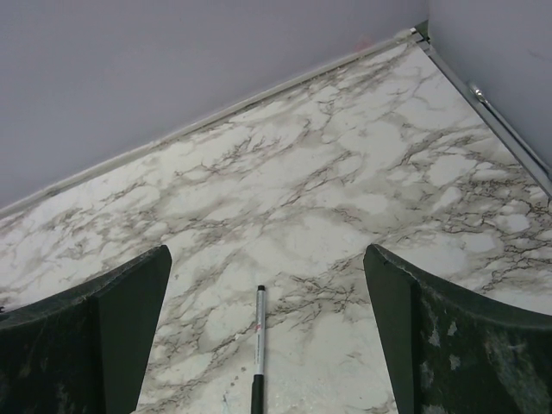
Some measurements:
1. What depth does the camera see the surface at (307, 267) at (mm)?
It's roughly 412 mm from the lens.
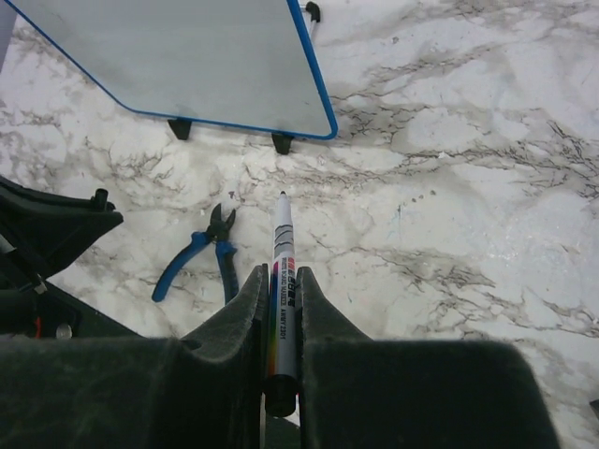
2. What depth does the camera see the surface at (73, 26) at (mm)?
It's roughly 342 mm from the lens.
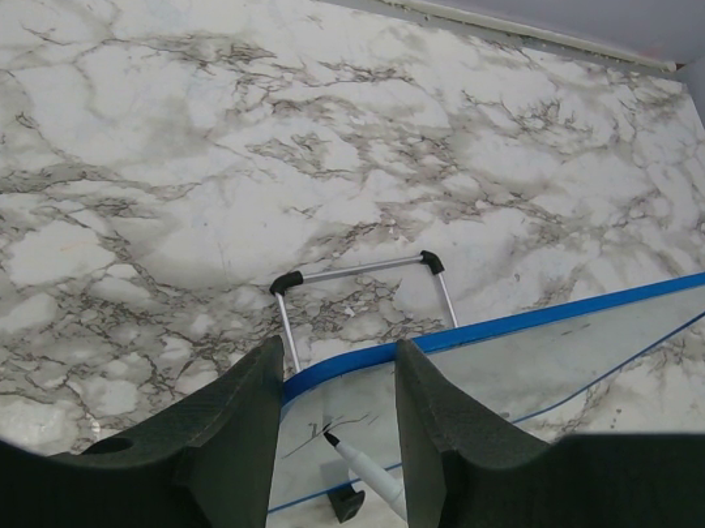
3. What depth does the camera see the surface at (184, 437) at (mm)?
It's roughly 79 mm from the lens.
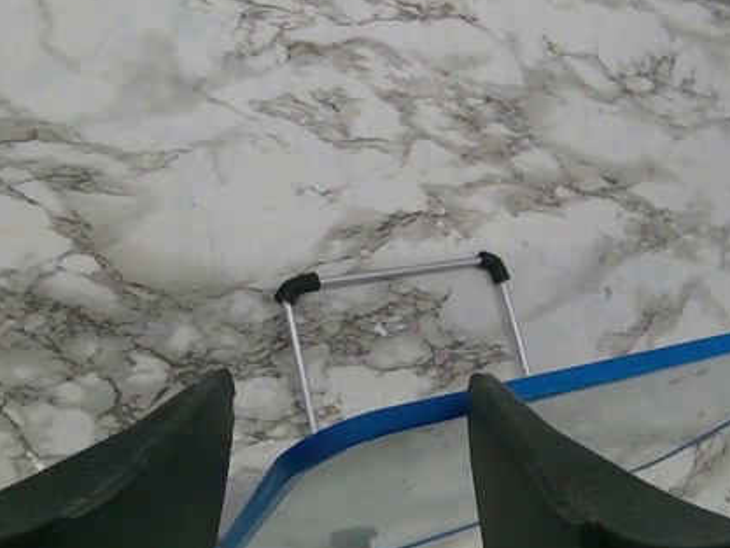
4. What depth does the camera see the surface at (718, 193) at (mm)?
It's roughly 572 mm from the lens.
